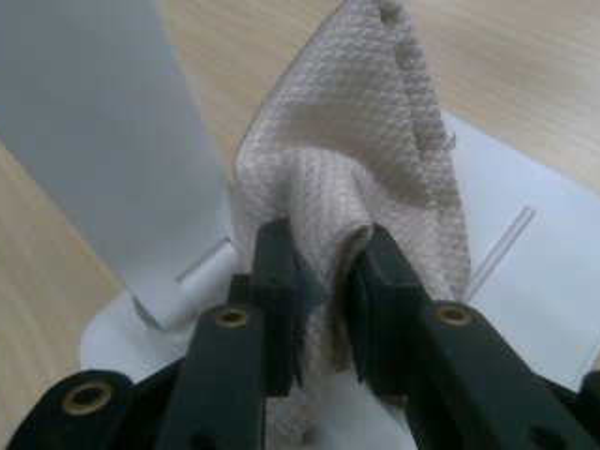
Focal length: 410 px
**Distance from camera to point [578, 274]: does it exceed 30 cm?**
no

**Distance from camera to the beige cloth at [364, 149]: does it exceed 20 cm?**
no

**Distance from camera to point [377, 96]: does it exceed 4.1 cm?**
yes

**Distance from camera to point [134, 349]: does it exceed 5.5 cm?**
yes

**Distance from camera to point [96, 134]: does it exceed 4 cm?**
yes

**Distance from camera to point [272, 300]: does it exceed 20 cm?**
no

